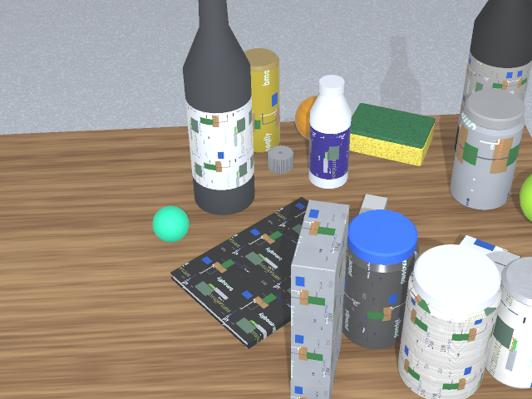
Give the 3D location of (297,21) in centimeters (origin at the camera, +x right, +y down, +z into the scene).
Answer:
(12.1, -69.3, 326.3)

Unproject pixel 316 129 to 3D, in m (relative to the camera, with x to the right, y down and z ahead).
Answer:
(0.061, -0.085, 1.017)

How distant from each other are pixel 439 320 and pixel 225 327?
249 millimetres

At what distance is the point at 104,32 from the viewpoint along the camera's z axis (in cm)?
322.3

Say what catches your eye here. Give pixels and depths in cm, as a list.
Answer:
- box (317,299): 71.2 cm
- ball (170,224): 96.6 cm

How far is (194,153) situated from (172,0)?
2.559 m

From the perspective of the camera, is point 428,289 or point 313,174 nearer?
point 428,289

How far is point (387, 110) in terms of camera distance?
113.7 centimetres

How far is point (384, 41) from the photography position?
3127 mm

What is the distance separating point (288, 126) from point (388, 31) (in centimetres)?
213.2

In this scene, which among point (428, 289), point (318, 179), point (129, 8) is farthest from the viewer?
point (129, 8)

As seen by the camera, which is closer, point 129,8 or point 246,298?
point 246,298

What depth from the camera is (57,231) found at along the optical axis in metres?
1.012

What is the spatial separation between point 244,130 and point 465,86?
0.969 feet

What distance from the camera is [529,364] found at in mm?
795

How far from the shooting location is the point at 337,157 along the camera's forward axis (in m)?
1.036

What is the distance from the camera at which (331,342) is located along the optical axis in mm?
744

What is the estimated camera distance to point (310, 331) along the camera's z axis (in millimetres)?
740
